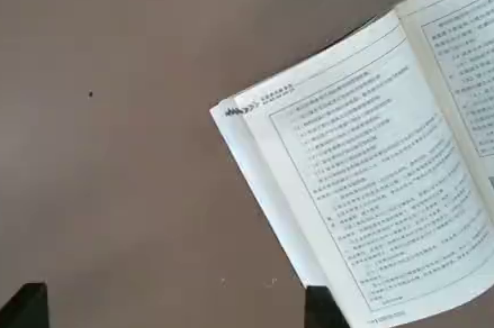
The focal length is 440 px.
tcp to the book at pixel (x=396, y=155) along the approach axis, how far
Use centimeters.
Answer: 18.0 cm
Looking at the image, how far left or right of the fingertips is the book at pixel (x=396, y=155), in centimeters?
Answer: 15.2 cm to the right
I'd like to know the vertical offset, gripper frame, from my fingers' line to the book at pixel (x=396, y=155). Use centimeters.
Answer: 2.4 cm up
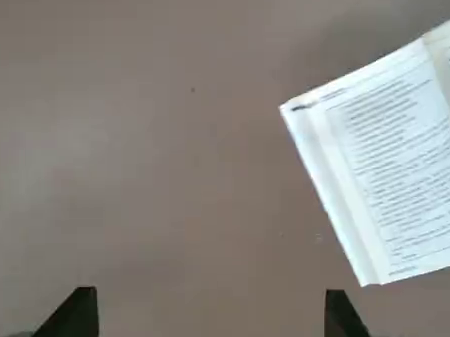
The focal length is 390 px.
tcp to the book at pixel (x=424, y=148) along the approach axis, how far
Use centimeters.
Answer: 24.8 cm
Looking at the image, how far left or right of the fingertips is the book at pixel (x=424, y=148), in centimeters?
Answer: 19.9 cm to the right
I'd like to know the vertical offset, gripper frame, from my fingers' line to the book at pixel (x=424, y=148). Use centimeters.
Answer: 4.1 cm up
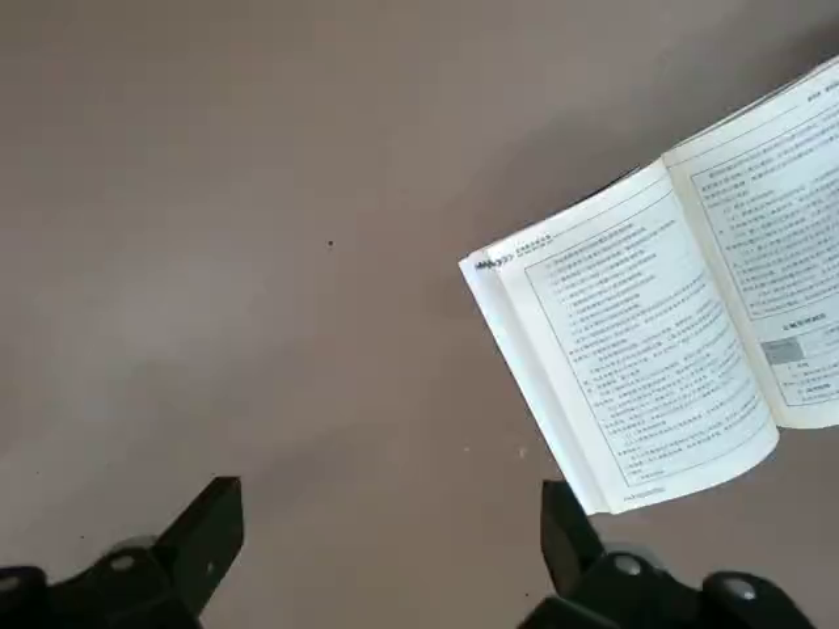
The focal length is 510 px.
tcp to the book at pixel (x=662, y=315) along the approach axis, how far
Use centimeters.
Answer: 20.6 cm
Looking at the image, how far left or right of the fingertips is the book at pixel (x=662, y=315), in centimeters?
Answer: 17.3 cm to the right
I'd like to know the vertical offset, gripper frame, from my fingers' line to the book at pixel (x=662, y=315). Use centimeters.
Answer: 3.0 cm up
